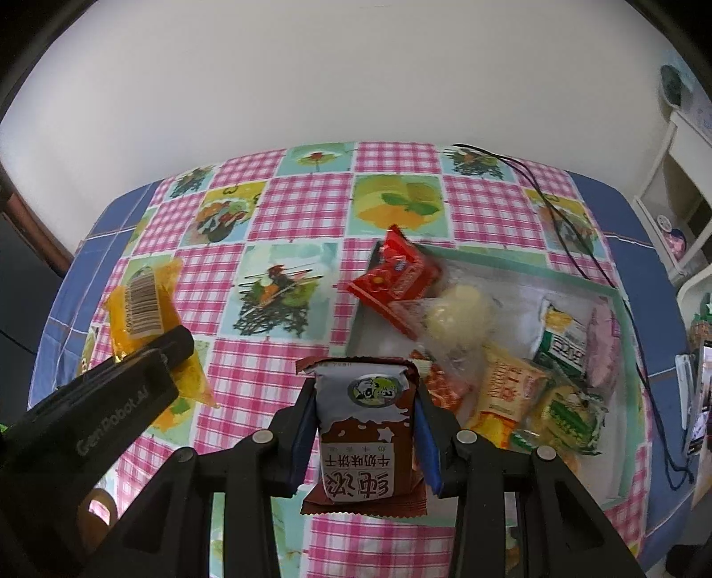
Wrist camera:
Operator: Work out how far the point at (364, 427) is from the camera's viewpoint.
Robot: 100 mm
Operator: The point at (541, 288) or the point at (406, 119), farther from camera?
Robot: The point at (406, 119)
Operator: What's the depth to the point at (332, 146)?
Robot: 382 mm
